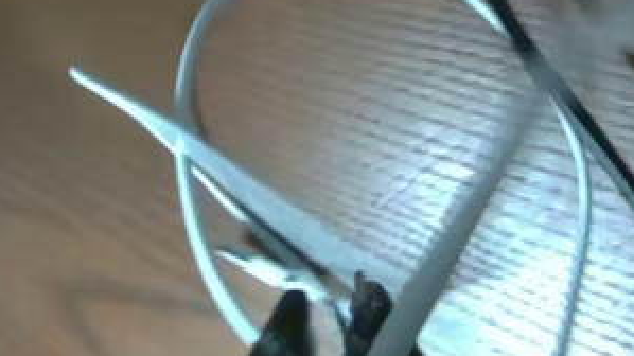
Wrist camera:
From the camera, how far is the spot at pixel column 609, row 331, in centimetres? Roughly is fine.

19 centimetres

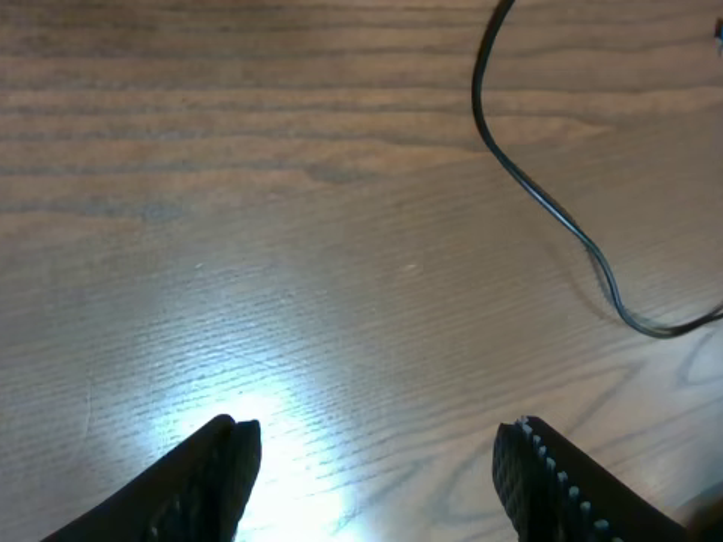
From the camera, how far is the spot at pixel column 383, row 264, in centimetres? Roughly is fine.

27 centimetres

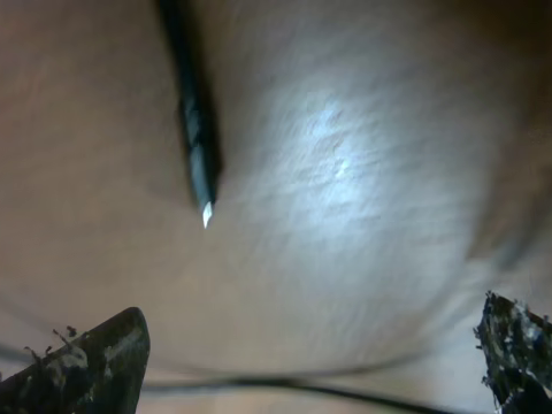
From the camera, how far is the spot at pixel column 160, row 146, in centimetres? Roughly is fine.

10 centimetres

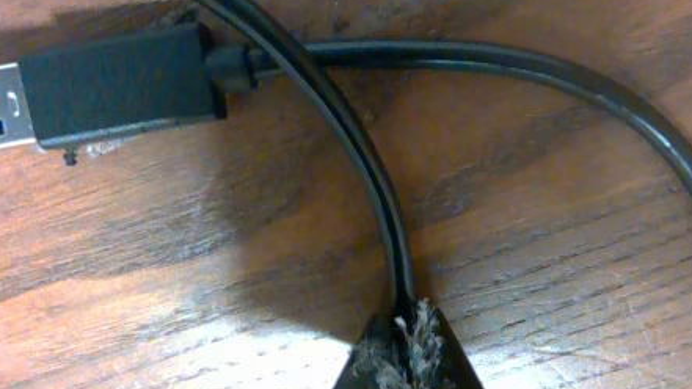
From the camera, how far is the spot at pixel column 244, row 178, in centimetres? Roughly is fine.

9 centimetres

